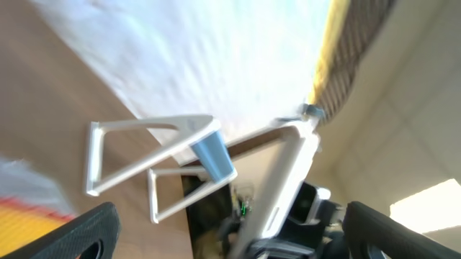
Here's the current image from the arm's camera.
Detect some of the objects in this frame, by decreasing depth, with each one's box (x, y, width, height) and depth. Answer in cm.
- white plastic sheet: [33, 0, 296, 141], 75.0 cm
- white plastic frame: [85, 115, 152, 108], 47.9 cm
- white plastic sheet: [0, 156, 76, 59], 30.8 cm

